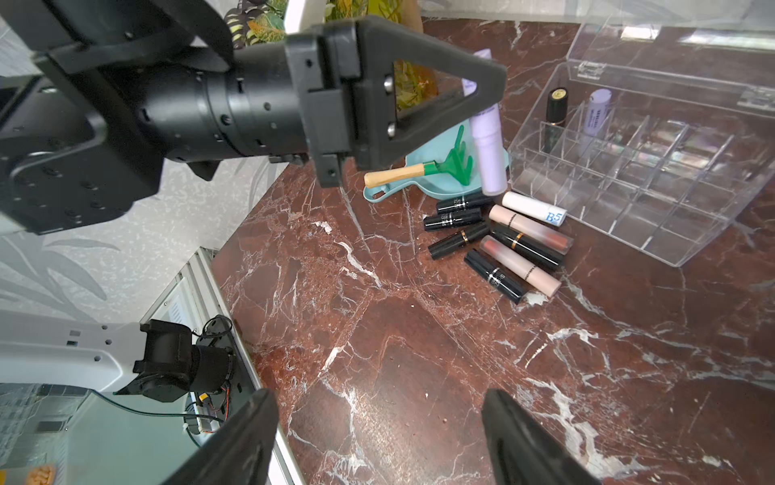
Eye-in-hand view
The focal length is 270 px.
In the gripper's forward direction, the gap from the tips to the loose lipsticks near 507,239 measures 22.9 centimetres.
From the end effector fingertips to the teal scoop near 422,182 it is 35.0 centimetres.
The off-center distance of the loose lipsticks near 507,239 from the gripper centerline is 15.0 centimetres right.
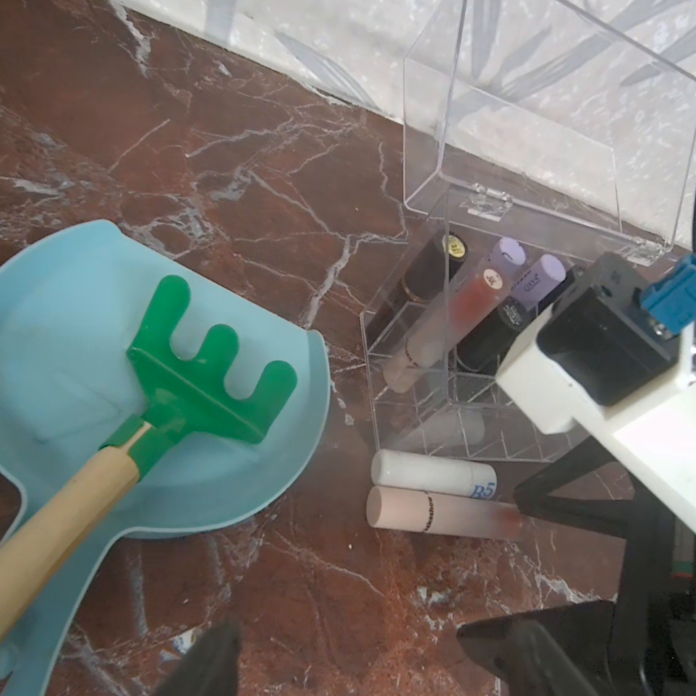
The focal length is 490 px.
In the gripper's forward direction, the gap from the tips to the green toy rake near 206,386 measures 13.1 centimetres.
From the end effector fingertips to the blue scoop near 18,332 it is 20.0 centimetres.
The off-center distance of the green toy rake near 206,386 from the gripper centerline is 7.4 centimetres left.
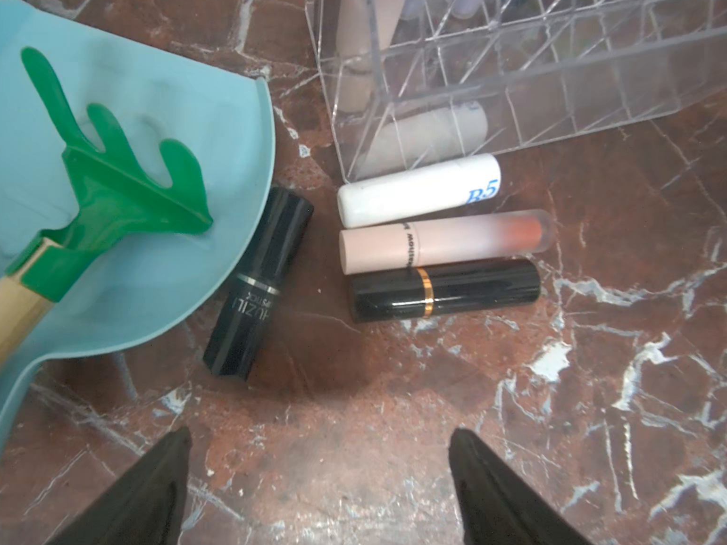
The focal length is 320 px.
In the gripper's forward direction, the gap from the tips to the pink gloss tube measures 6.1 centimetres.
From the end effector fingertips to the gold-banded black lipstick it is 7.6 centimetres.
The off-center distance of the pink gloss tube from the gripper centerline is 5.3 centimetres right.
